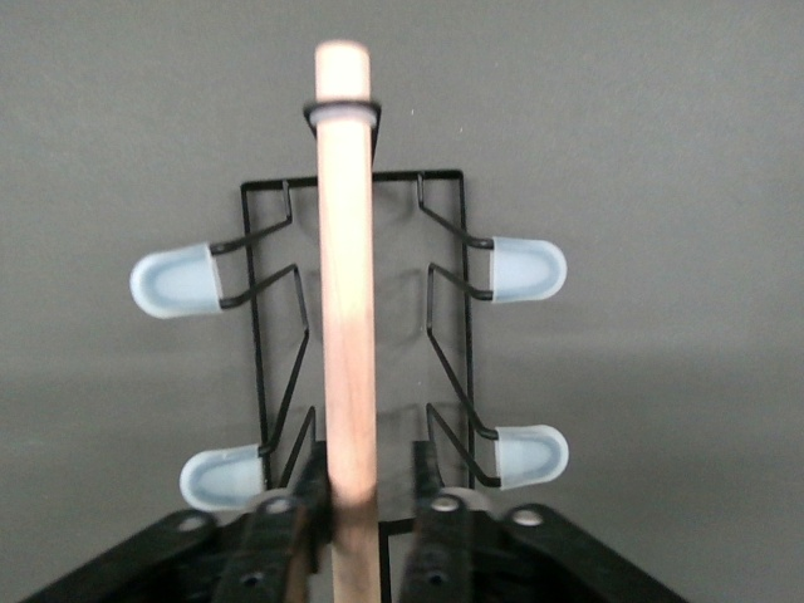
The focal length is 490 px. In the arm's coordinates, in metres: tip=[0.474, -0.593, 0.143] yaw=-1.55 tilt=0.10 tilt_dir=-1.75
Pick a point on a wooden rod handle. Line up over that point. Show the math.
Wooden rod handle: at (342, 62)
Where the gripper would land: (375, 491)
Gap right in the image ≈ -0.006 m
Gap up in the image ≈ 0.127 m
Image right, in the arm's axes = (cos(yaw), sin(yaw)) = (cos(-1.55), sin(-1.55)) = (0.021, -1.000)
Image up, in the arm's axes = (-sin(yaw), cos(yaw)) = (1.000, 0.021)
Move = gap right · image right + gap up · image up = -0.006 · (0.021, -1.000) + 0.127 · (1.000, 0.021) = (0.127, 0.009) m
Goal = tip + move = (0.474, -0.593) + (0.127, 0.009) = (0.601, -0.584) m
Length of the move = √(0.127² + 0.009²) = 0.127 m
Lined up already (within 0.02 m)? 0.127 ≥ 0.02, so no
